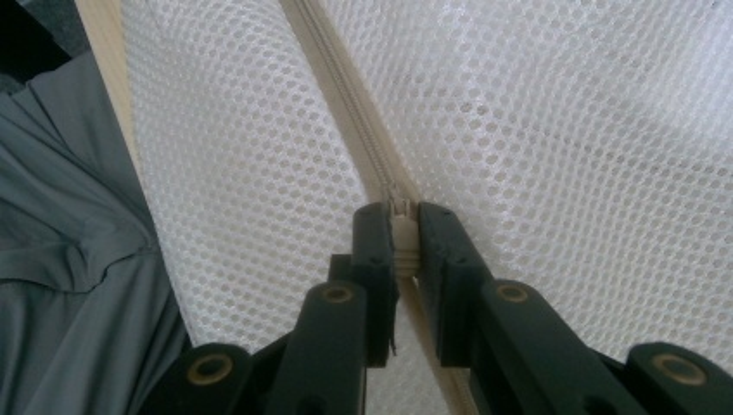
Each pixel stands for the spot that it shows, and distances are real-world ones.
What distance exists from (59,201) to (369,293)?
23.5cm

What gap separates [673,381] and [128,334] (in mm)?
233

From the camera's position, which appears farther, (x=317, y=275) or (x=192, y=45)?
(x=192, y=45)

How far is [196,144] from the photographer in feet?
0.423

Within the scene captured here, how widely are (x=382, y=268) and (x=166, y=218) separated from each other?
3.74 inches

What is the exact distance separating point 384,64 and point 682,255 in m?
0.125

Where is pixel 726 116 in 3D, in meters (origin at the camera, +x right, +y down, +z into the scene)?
(0.127, -0.032, 0.132)

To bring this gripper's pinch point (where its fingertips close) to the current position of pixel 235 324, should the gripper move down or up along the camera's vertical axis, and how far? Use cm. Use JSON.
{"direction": "down", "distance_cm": 2.8}

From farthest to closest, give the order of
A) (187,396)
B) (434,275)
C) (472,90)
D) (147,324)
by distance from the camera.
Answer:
1. (147,324)
2. (472,90)
3. (434,275)
4. (187,396)

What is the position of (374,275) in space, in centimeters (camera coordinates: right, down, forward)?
(0.2, 1.3, 7.3)

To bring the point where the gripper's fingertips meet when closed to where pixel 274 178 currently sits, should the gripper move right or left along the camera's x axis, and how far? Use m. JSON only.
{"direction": "left", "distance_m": 0.035}

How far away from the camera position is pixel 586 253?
0.134 m

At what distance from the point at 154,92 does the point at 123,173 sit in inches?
4.76

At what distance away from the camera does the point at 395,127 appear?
0.112m

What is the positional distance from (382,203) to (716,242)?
0.125 metres

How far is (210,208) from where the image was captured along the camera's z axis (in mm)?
118

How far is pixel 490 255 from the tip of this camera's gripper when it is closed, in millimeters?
37

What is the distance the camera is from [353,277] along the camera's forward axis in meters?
0.073

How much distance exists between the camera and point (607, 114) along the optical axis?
0.447 ft

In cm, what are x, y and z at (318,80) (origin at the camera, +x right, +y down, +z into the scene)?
(-1.4, -3.8, 11.4)

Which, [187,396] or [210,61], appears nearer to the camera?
[187,396]

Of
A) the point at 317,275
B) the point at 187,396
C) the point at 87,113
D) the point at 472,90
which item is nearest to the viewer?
the point at 187,396

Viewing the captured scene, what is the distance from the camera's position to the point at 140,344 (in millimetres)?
204

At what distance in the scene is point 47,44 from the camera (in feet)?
1.200

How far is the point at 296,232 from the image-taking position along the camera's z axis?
10.5 centimetres

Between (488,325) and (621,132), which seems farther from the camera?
(621,132)

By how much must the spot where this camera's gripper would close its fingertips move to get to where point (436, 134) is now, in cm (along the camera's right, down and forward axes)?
(1.4, -3.0, 1.0)
